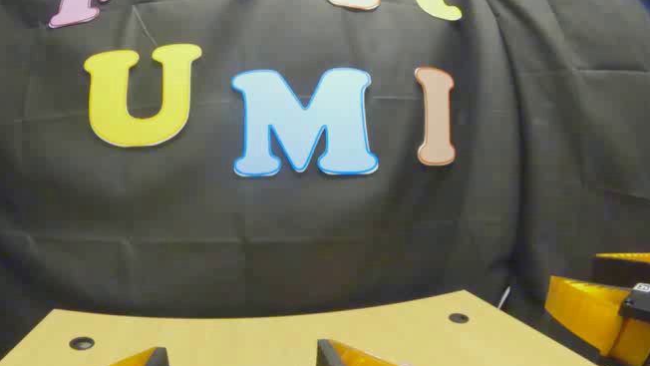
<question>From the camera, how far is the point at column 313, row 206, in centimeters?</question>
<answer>91.0 centimeters</answer>
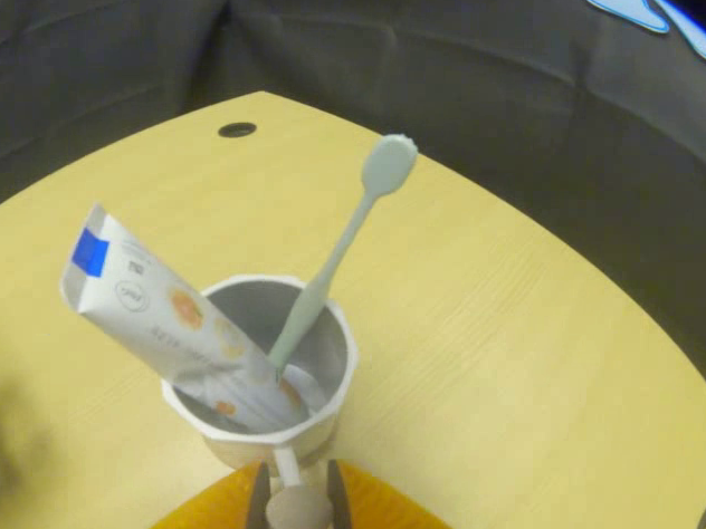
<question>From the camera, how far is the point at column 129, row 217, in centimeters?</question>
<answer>34.2 centimeters</answer>
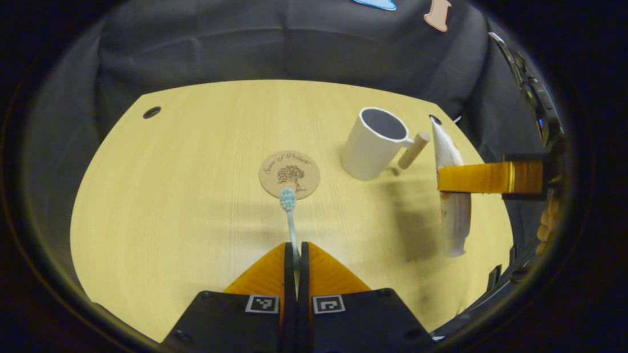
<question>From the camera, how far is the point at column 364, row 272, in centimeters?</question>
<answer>20.8 centimeters</answer>
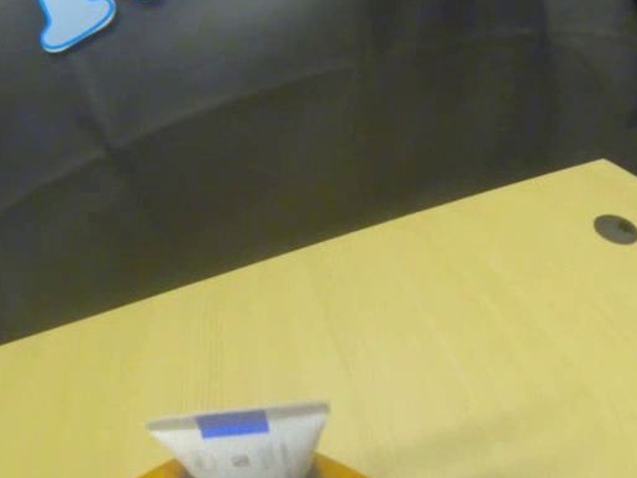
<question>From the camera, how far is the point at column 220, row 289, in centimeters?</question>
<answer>40.6 centimeters</answer>
